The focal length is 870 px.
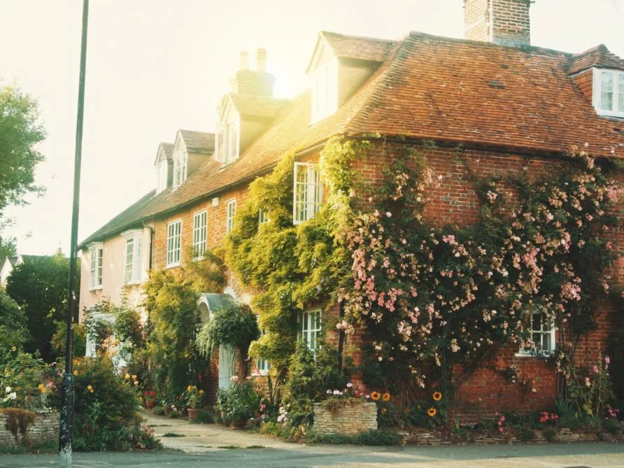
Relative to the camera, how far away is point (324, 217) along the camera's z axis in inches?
683

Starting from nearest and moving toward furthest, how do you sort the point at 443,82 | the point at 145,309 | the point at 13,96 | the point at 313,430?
the point at 313,430 < the point at 443,82 < the point at 145,309 < the point at 13,96

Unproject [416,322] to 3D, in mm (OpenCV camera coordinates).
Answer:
(1943, 1637, 16253)

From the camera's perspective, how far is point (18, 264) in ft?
152

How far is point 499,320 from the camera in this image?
17.1 metres

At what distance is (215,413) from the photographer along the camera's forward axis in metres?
21.3

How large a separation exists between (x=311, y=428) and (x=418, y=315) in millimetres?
2898

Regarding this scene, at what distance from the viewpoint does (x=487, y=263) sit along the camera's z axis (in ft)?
56.0

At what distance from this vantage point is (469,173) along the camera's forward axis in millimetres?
17943

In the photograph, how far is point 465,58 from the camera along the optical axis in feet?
69.6

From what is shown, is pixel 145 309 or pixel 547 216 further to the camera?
pixel 145 309

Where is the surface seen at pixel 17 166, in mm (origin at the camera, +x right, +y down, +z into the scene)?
(-11402, -2603, 33888)

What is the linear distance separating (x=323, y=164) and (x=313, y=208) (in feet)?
4.73

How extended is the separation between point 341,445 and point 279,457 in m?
1.90

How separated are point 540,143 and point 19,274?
108ft

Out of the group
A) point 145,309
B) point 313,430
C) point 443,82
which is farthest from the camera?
point 145,309

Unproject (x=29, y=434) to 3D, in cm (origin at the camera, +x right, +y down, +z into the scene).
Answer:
(-437, 310, 1353)

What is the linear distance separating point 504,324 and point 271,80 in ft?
47.3

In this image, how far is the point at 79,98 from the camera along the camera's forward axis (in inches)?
477

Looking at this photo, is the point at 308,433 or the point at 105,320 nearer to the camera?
the point at 308,433

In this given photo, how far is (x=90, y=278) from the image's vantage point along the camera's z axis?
36360mm

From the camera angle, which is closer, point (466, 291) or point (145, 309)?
point (466, 291)

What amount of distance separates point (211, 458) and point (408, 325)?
180 inches
